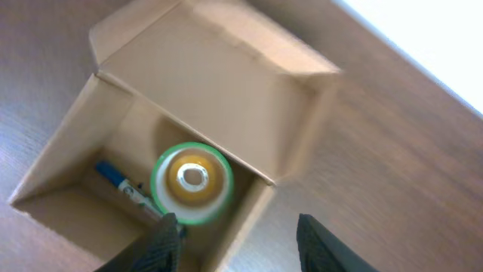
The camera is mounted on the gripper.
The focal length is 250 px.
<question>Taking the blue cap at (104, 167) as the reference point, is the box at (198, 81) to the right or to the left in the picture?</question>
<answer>Right</answer>
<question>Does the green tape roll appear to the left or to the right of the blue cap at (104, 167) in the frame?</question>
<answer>Right</answer>
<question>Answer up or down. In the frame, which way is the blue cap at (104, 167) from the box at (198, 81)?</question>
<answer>Down</answer>
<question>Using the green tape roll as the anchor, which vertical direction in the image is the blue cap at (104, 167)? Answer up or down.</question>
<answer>Up</answer>
